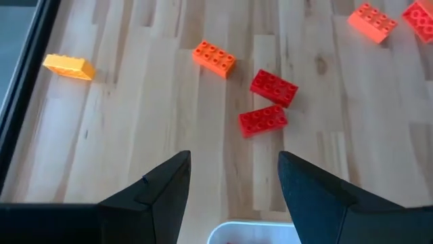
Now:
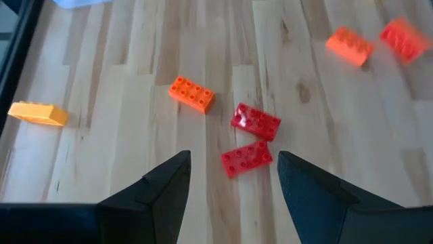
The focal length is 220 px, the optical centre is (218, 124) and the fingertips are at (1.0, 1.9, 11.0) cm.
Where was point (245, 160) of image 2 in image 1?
[261, 122]
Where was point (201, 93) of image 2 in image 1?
[224, 58]
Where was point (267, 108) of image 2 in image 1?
[285, 76]
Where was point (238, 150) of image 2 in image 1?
[255, 112]
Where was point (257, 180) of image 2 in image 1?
[271, 141]
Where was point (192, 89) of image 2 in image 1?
[215, 53]
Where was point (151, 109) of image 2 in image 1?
[175, 70]
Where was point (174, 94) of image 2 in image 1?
[198, 57]
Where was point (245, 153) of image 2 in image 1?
[261, 115]
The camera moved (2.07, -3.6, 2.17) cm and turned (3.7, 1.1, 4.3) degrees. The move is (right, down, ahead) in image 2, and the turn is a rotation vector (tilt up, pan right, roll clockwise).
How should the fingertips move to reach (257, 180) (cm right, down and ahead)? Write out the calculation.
Match in image 1: (271, 141)
Lens distortion: small
Without the rotation = (271, 141) rotated by (-3.7, -1.1, -4.3) degrees = (269, 151)
Parallax in y = 151 - 180 = -29 px
Pixels from centre = 151 - 124 = 27 px
Depth = (focal length * move down - pixels from centre * move ahead) / parallax = (220 * (-3.6) - 27 * 2.17) / (-29) = (-792 - 58.59) / (-29) = -850.59 / (-29) = 29.3 cm
Right of the camera = (x - centre x) * depth / focal length = (257 - 218) * 29.3 / 220 = 5.2 cm
Down from the camera = (y - centre y) * depth / focal length = (180 - 124) * 29.3 / 220 = 7.5 cm
From the fingertips = (right, down, depth) - fingertips = (5.2, 7.5, 29.3) - (1.0, 1.9, 11.0) = (4.2, 5.6, 18.3) cm
Between the fingers? no
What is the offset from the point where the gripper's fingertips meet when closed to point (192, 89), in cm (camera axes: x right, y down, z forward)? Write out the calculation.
Match in image 1: (215, 53)
Lens distortion: small
Without the rotation = (215, 53) rotated by (-3.7, -1.1, -4.3) degrees = (206, 69)
Parallax in y = 69 - 89 = -20 px
Pixels from centre = 69 - 124 = -55 px
Depth = (focal length * move down - pixels from centre * move ahead) / parallax = (220 * (-3.6) - (-55) * 2.17) / (-20) = (-792 - (-119.35)) / (-20) = -672.65 / (-20) = 33.6 cm
Right of the camera ≈ -3.9 cm
Down from the camera ≈ -5.2 cm
From the fingertips = (right, down, depth) - fingertips = (-3.9, -5.2, 33.6) - (1.0, 1.9, 11.0) = (-4.9, -7.1, 22.6) cm
Between the fingers? no
